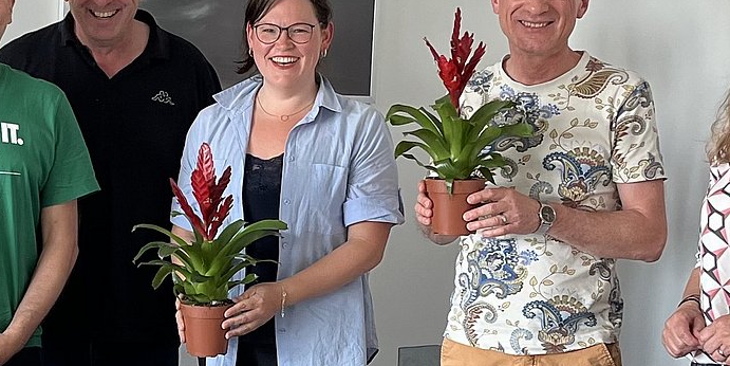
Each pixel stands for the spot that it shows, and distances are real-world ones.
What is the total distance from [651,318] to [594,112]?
1.29 meters

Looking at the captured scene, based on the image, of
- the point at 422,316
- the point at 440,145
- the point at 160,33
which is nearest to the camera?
the point at 440,145

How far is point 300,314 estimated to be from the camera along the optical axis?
273 cm

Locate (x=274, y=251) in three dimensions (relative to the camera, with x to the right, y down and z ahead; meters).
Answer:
(-0.22, 0.16, 2.75)

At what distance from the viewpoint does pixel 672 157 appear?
3.64 meters

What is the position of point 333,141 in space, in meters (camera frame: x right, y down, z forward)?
(-0.08, -0.10, 2.77)

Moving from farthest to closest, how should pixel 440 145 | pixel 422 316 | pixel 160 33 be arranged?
pixel 422 316
pixel 160 33
pixel 440 145

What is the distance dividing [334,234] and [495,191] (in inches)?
18.5

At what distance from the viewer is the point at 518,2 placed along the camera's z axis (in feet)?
8.74

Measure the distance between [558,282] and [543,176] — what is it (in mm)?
249

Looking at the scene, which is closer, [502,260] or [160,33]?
[502,260]

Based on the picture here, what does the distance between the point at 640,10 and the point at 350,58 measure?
105 cm

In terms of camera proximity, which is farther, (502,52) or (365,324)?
(502,52)

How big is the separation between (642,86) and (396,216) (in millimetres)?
662

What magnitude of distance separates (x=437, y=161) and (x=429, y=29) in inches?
72.4

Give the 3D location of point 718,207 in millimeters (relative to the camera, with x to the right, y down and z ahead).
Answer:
(754, 53, 2425)

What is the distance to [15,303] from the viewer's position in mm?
2752

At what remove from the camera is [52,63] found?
10.2 feet

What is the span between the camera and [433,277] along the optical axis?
439 cm

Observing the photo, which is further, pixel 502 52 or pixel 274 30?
pixel 502 52

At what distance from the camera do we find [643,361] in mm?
3725

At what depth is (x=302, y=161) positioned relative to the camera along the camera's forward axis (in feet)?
8.97

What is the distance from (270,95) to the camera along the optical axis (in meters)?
2.82
